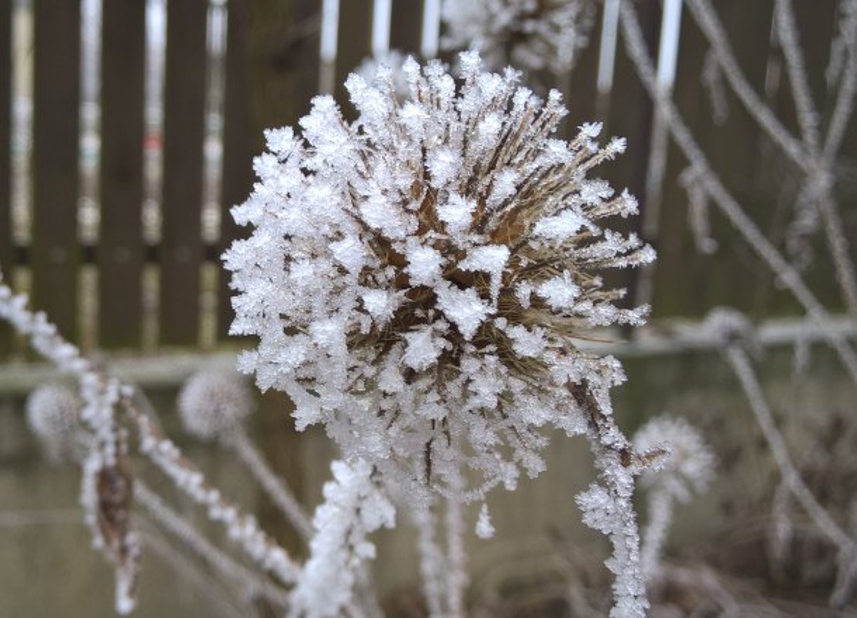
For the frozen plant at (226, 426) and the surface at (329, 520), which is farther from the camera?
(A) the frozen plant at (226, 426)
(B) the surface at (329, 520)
(A)
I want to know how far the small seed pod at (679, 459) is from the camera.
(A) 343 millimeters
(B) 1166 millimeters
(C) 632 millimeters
(C)
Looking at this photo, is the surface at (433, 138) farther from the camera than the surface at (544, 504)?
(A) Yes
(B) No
(B)
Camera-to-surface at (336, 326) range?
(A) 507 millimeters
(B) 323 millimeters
(B)
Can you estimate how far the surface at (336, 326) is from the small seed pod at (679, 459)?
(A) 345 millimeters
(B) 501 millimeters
(A)
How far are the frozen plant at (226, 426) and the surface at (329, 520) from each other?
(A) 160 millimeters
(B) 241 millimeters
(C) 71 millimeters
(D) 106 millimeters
(B)
